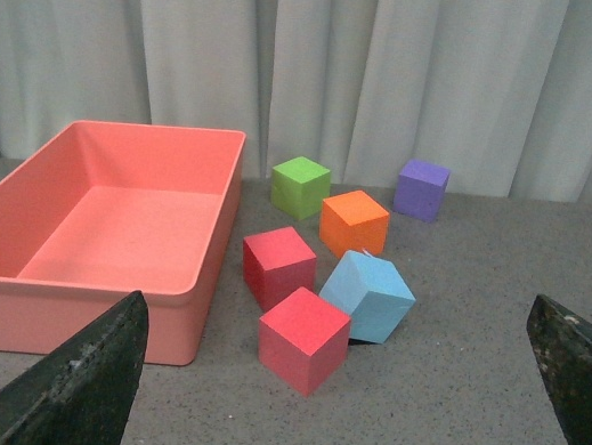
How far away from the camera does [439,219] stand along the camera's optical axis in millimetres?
661

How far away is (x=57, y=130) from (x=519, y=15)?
0.703 meters

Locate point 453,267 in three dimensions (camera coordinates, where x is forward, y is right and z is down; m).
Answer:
(0.571, 0.197, 0.057)

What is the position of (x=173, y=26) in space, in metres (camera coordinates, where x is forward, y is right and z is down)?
(0.623, -0.168, -0.269)

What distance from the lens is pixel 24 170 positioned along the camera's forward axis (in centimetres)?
51.1

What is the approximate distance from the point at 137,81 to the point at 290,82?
0.772ft

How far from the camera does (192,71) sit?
656 millimetres

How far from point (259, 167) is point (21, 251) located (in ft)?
1.173

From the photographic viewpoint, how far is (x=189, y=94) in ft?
2.212

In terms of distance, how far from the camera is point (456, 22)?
60.6 centimetres

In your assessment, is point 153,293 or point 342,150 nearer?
point 153,293

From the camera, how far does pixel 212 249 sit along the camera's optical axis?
0.439 m

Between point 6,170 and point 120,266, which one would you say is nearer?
point 120,266

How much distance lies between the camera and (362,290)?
41.6 cm

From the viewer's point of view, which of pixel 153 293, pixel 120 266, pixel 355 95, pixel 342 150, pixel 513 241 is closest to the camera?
pixel 153 293

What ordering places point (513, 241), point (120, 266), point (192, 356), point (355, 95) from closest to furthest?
1. point (192, 356)
2. point (120, 266)
3. point (513, 241)
4. point (355, 95)

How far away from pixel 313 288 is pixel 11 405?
0.444 meters

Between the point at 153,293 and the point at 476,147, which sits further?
the point at 476,147

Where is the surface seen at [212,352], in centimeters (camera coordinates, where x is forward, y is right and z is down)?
(43.6, -8.0, 12.4)

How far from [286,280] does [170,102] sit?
1.201 feet

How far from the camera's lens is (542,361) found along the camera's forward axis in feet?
0.311

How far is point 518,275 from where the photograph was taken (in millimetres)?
564

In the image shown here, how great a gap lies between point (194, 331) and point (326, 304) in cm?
12.2
